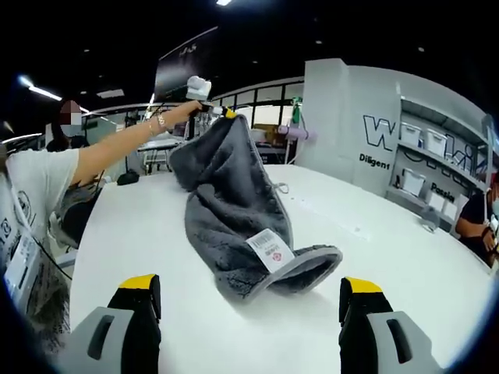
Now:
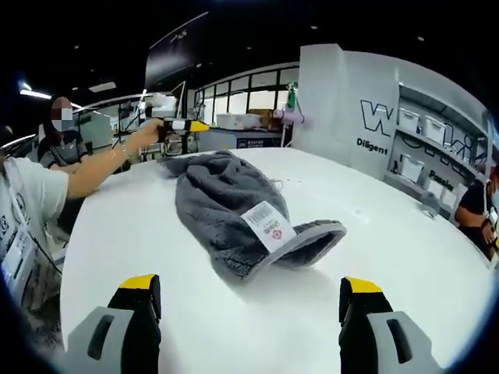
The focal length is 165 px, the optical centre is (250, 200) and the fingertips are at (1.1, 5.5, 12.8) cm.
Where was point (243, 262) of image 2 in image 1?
[245, 281]
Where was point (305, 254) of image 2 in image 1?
[303, 279]
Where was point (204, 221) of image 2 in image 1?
[209, 243]
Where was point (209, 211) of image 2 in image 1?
[214, 234]
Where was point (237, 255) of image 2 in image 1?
[240, 275]
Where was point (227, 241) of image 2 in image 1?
[230, 264]
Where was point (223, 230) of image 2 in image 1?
[227, 252]
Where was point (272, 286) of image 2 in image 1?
[272, 307]
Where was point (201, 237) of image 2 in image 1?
[206, 258]
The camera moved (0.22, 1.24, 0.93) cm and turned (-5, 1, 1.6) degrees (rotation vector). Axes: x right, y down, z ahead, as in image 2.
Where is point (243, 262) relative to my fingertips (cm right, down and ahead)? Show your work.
Match in image 1: (245, 281)
Lens distortion: small
Without the rotation = (245, 281) rotated by (5, -1, -1.6) degrees = (244, 264)
Disparity in y = 264 - 262 = 2 px, too small to triangulate
Depth by eye ≈ 17.4 cm
Right of the camera ≈ -0.8 cm
Down from the camera ≈ 6.9 cm
Offset = (right, down, depth) - fingertips = (-0.8, 6.9, 17.4) - (1.1, 5.5, 12.8) = (-1.9, 1.4, 4.6) cm
Is that point where the fingertips would close? no
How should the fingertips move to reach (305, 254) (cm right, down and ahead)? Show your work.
Match in image 1: (303, 279)
Lens distortion: too large to triangulate
Depth by eye ≈ 18.0 cm
Right of the camera ≈ 6.5 cm
Down from the camera ≈ 6.3 cm
Offset = (right, down, depth) - fingertips = (6.5, 6.3, 18.0) - (1.1, 5.5, 12.8) = (5.4, 0.8, 5.2) cm
Is that point where the fingertips would close? no
